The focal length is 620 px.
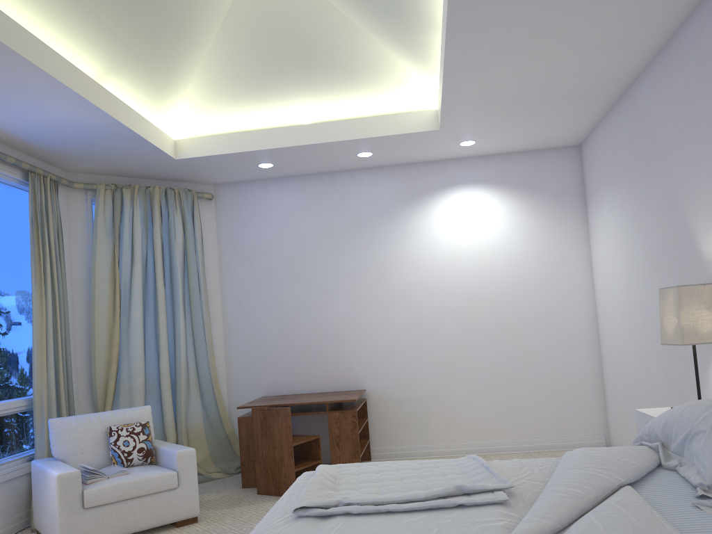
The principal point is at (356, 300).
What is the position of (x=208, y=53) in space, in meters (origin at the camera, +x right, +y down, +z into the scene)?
(-1.01, -1.69, 4.21)

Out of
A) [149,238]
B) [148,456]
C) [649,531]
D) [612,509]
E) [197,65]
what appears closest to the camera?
[649,531]

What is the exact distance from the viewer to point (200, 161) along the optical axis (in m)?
4.78

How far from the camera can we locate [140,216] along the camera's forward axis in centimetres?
497

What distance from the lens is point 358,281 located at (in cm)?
531

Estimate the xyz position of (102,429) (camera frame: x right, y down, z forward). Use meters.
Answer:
(-1.60, 0.81, 3.88)

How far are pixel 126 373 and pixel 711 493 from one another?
411cm

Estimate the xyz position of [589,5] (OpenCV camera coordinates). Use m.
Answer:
(1.08, -1.36, 2.84)

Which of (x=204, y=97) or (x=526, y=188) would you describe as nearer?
(x=204, y=97)

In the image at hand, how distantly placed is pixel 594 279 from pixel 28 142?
14.2ft

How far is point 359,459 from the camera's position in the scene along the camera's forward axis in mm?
4480

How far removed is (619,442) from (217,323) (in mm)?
3431

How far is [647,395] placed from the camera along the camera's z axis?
4.04m

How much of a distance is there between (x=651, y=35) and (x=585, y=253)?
2.18 m

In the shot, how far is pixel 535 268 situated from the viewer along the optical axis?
16.9 ft

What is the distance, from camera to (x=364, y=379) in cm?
527

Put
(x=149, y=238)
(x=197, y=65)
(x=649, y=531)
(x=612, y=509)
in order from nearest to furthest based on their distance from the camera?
(x=649, y=531)
(x=612, y=509)
(x=197, y=65)
(x=149, y=238)

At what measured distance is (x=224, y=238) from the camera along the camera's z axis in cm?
547

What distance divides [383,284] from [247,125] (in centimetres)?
170

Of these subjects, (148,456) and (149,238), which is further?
(149,238)

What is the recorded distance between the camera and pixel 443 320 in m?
5.21

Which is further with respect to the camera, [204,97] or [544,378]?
[544,378]

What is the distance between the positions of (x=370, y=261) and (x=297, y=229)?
2.31ft
